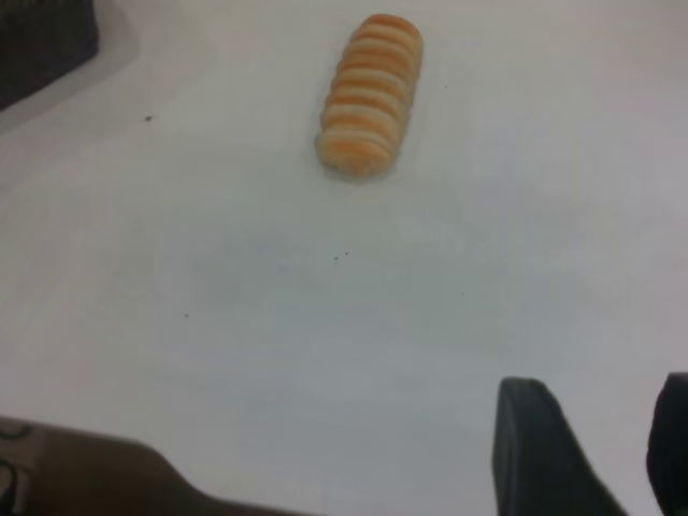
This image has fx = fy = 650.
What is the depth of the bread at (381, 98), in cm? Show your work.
Real span ≈ 6.3 cm
Opposite edges: (331, 83), (410, 107)
Apparent span = √((410 - 331)² + (107 - 83)²) = 83 px
Distance from the camera = focal length · real span / apparent span = 650 · 6.3 / 83 = 49.3 cm
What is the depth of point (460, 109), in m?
0.531
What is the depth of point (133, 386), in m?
0.427
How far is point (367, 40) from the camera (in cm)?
51.0
